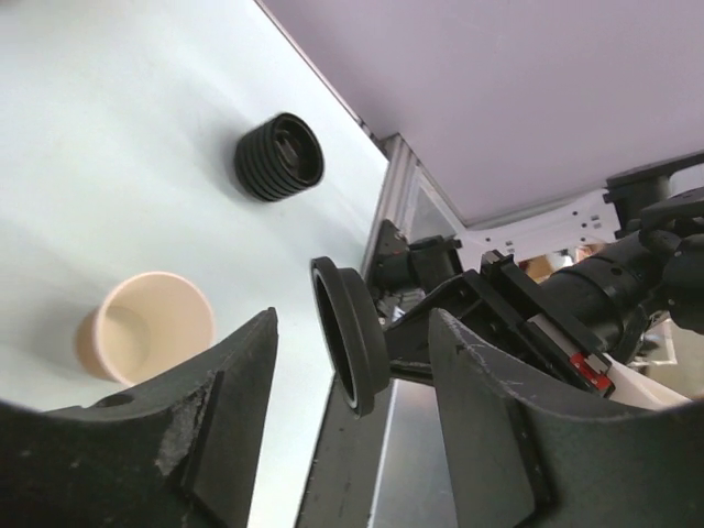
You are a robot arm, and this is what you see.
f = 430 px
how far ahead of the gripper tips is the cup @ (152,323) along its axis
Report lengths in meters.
About 0.127 m
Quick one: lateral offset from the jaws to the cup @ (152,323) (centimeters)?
18.3 cm to the left
